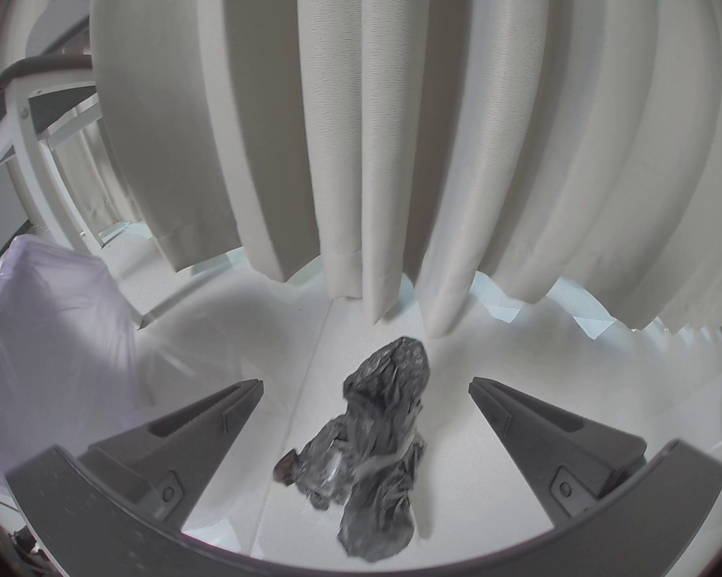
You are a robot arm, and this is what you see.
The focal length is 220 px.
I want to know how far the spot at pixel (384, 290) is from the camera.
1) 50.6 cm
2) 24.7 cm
2)
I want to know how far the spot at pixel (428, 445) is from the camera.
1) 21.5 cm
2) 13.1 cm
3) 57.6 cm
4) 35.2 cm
1)
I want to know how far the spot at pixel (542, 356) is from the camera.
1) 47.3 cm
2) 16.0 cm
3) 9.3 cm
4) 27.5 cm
4)
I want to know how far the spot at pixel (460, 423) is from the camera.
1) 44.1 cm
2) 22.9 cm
2)
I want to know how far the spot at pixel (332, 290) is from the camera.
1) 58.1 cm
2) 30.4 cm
2)
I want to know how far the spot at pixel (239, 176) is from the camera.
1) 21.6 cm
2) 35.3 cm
1)
